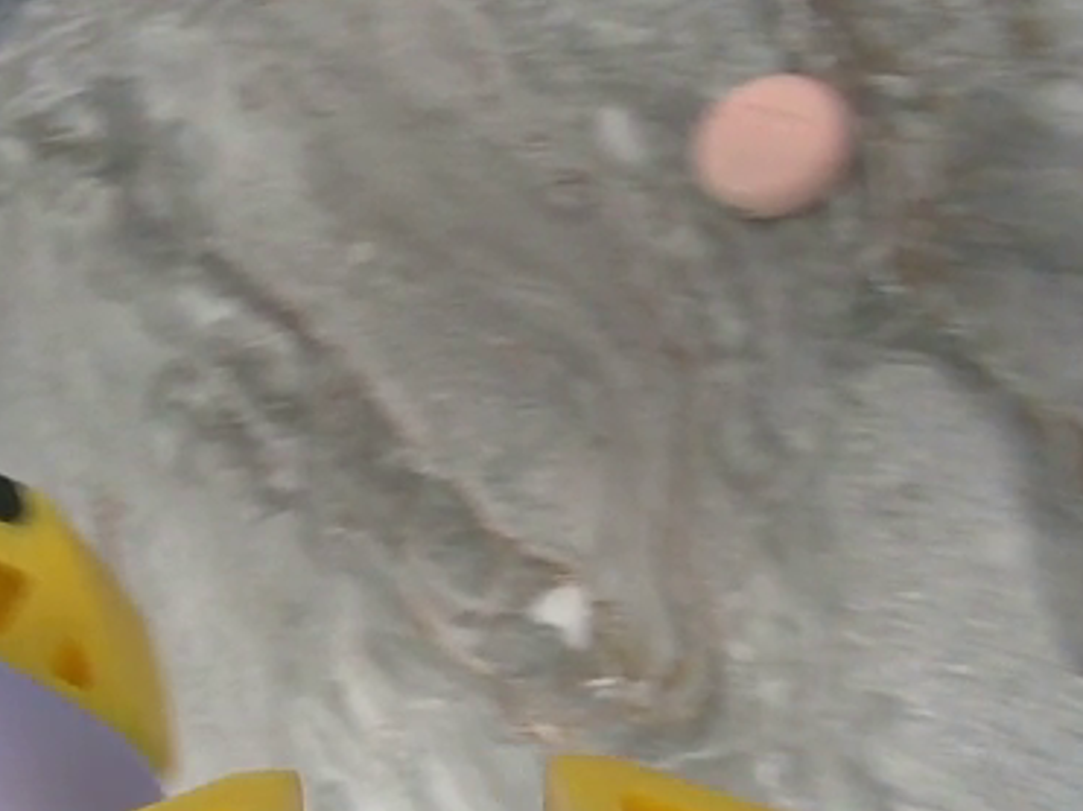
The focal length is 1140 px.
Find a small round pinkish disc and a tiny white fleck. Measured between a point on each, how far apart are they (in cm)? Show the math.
Small round pinkish disc: pixel (775, 144), depth ~ 36.5 cm
Tiny white fleck: pixel (561, 614), depth ~ 36.1 cm
Difference in the image plane ~ 16.5 cm
Depth difference = 36.5 - 36.1 = 0.4 cm
Total distance = sqrt(difference in the image plane**2 + depth difference**2) = sqrt(16.5**2 + 0.4**2) = 16.5 cm
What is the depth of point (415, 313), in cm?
44.0
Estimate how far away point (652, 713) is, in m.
0.334
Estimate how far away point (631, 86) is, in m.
0.430
